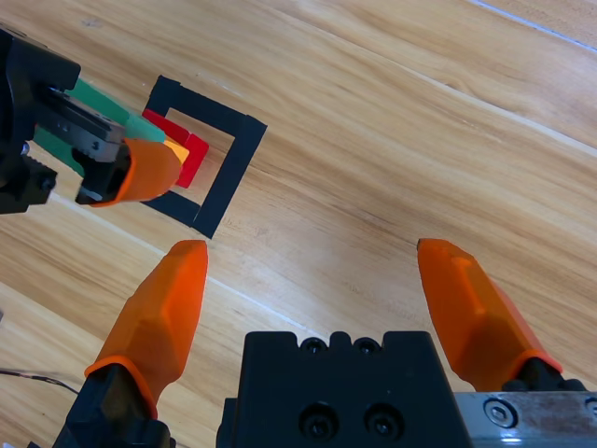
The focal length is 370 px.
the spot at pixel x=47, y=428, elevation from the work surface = 0 millimetres
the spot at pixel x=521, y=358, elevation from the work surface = 197 millimetres
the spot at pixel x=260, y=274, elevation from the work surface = 0 millimetres
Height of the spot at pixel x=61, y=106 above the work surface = 169 millimetres
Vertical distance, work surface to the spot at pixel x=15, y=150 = 172 millimetres
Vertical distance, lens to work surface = 289 millimetres
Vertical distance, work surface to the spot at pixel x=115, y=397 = 217 millimetres
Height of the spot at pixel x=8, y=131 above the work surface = 176 millimetres
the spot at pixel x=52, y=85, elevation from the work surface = 167 millimetres
